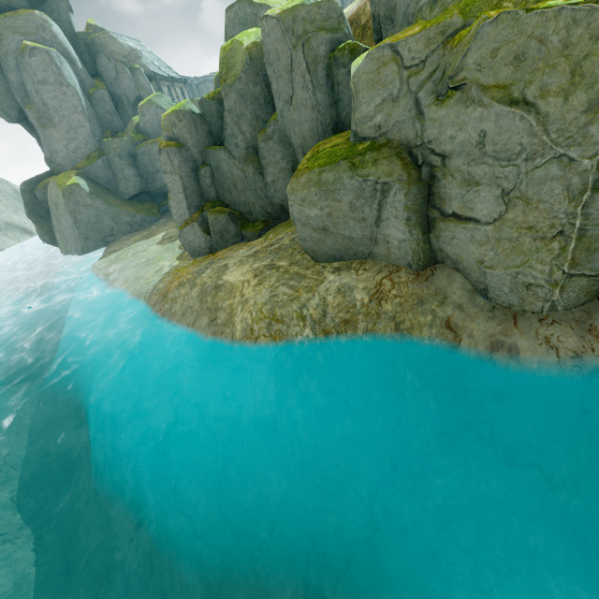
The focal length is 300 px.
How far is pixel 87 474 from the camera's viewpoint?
12.9 metres

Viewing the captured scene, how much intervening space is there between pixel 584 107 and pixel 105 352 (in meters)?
15.1

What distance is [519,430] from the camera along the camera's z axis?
5.37m

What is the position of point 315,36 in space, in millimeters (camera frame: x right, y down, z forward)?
(441, -7067, 8062)

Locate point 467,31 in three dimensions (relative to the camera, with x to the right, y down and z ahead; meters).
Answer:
(2.88, -4.60, 5.14)

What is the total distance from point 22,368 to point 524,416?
28966mm

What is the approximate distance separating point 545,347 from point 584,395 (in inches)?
35.7

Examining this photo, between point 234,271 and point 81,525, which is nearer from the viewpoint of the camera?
point 234,271

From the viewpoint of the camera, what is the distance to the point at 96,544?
1049 centimetres

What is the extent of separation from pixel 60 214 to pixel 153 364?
22.4 m

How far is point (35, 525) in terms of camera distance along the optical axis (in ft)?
40.0

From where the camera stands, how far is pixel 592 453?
4.83m

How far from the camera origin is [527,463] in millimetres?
5223

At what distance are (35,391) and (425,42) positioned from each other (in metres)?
23.6

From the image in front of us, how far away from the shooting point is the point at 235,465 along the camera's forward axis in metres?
7.68

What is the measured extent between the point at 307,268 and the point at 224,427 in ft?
16.3

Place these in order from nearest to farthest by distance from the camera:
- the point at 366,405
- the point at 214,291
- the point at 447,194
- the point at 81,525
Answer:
the point at 447,194 < the point at 366,405 < the point at 214,291 < the point at 81,525

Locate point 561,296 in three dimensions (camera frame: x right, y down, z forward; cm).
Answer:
(412, -5, 472)

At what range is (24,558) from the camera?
10.7 metres

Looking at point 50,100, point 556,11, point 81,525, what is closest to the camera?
point 556,11

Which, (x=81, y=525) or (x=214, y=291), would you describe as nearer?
(x=214, y=291)

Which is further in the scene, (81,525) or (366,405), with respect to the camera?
(81,525)

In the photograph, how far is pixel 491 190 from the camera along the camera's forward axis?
5355 mm
